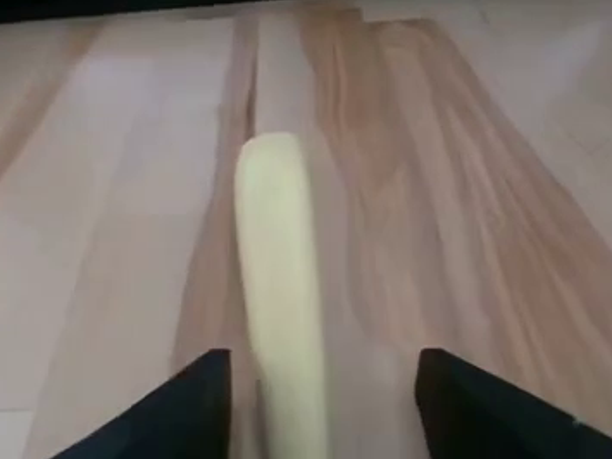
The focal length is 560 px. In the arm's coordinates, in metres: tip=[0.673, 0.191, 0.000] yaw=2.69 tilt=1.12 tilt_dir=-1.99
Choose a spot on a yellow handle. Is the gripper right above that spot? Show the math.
Yellow handle: pixel (278, 276)
Where the gripper would land: (332, 387)
Error right in the picture ~ -0.010 m
Error up in the picture ~ 0.013 m
Picture right, in the arm's axes = (cos(yaw), sin(yaw)) = (cos(2.69), sin(2.69)) = (-0.900, 0.436)
Picture up, in the arm's axes = (-sin(yaw), cos(yaw)) = (-0.436, -0.900)
Move = error right * picture right + error up * picture up = -0.010 * (-0.900, 0.436) + 0.013 * (-0.436, -0.900) = (0.003, -0.016) m
New position = tip + move = (0.673, 0.191) + (0.003, -0.016) = (0.676, 0.175) m
Distance to move = sqrt(0.003**2 + (-0.016)**2) = 0.016 m
Lined up (within 0.02 m)? 0.016 < 0.02, so yes
